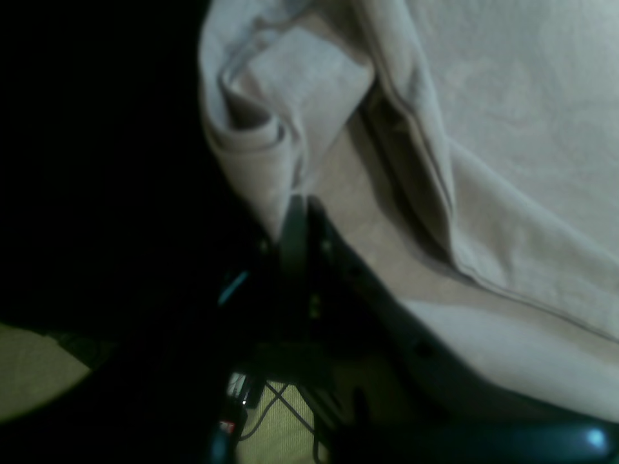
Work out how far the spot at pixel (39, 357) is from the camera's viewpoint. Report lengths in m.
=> 0.686 m
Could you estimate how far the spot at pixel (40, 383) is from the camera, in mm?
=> 688 mm
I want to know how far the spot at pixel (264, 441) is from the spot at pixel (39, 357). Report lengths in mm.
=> 586 mm
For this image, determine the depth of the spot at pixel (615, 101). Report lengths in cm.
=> 18.6 cm
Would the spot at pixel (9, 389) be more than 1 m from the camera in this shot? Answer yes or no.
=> no
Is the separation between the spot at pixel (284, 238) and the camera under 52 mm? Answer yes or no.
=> no
